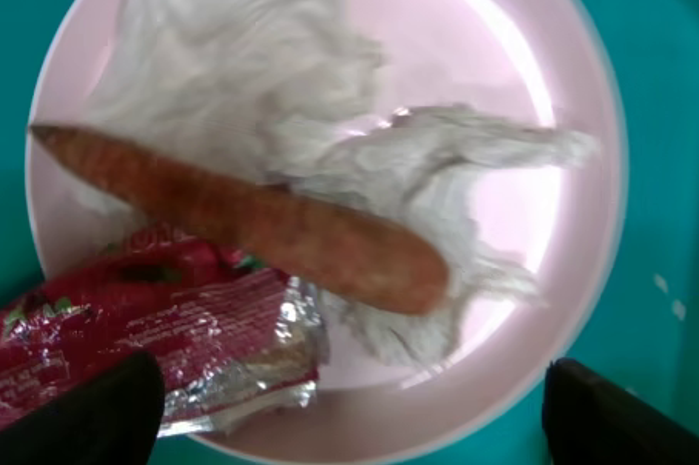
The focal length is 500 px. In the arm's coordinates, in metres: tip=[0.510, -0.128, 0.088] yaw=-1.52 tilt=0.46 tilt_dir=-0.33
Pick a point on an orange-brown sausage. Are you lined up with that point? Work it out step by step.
Orange-brown sausage: at (328, 244)
Where the gripper would land: (315, 301)
Error right in the image ≈ 0.002 m
Error up in the image ≈ 0.020 m
Image right, in the arm's axes = (cos(yaw), sin(yaw)) = (cos(-1.52), sin(-1.52)) = (0.051, -0.999)
Image up, in the arm's axes = (-sin(yaw), cos(yaw)) = (0.999, 0.051)
Move = error right × image right + error up × image up = 0.002 × (0.051, -0.999) + 0.020 × (0.999, 0.051) = (0.020, -0.001) m
New position = tip + move = (0.510, -0.128) + (0.020, -0.001) = (0.530, -0.129) m
Length of the move = √(0.020² + (-0.001)²) = 0.02002 m
Lined up (within 0.02 m)? 0.02002 ≥ 0.02, so no
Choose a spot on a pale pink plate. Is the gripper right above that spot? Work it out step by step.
Pale pink plate: at (465, 5)
Where the gripper would land: (315, 301)
Error right in the image ≈ 0.048 m
Error up in the image ≈ 0.097 m
Image right, in the arm's axes = (cos(yaw), sin(yaw)) = (cos(-1.52), sin(-1.52)) = (0.051, -0.999)
Image up, in the arm's axes = (-sin(yaw), cos(yaw)) = (0.999, 0.051)
Move = error right × image right + error up × image up = 0.048 × (0.051, -0.999) + 0.097 × (0.999, 0.051) = (0.099, -0.043) m
New position = tip + move = (0.510, -0.128) + (0.099, -0.043) = (0.609, -0.171) m
Length of the move = √(0.099² + (-0.043)²) = 0.108 m
Lined up (within 0.02 m)? 0.108 ≥ 0.02, so no
